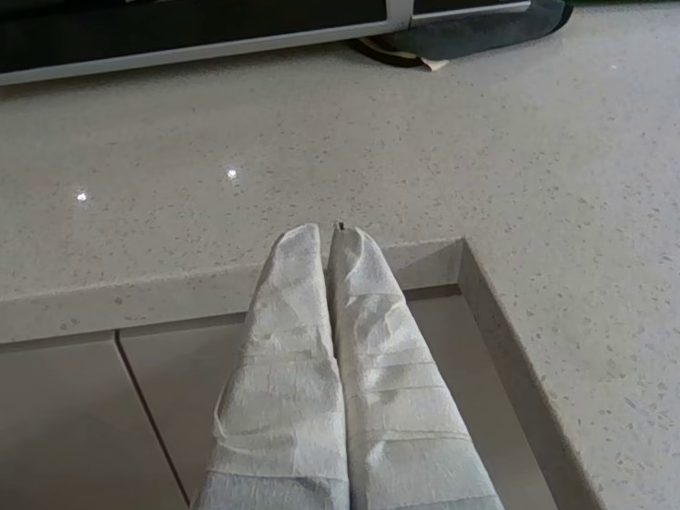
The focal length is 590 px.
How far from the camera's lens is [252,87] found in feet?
1.593

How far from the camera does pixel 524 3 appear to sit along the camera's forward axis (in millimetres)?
504

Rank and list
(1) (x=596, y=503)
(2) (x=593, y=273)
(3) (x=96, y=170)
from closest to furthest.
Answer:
1. (1) (x=596, y=503)
2. (2) (x=593, y=273)
3. (3) (x=96, y=170)

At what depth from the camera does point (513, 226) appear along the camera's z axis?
35.2 cm

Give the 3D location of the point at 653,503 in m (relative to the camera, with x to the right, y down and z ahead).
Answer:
(0.119, 0.095, 0.236)

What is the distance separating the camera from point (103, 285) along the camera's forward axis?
0.327 metres

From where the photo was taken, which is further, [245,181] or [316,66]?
[316,66]

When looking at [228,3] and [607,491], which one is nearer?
[607,491]

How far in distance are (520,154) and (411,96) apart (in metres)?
0.104

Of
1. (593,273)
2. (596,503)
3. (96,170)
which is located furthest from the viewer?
(96,170)

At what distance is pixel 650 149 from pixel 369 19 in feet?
0.738

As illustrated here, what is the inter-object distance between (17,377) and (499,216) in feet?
0.994

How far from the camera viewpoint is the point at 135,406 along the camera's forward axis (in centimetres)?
37.0

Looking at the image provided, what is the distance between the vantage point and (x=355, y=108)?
0.456m

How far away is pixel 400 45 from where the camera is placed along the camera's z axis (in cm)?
49.7

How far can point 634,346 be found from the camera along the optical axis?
0.290 meters

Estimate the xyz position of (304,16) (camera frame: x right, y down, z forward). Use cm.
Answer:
(-2.9, -18.6, 46.8)

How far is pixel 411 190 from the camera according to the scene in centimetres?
37.9

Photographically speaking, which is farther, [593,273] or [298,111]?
[298,111]

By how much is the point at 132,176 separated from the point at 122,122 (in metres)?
0.078

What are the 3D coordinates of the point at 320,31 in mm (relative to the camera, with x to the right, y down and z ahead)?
(-17, -177, 477)

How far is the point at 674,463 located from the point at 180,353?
25.1 centimetres

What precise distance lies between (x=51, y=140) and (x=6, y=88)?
0.365 ft
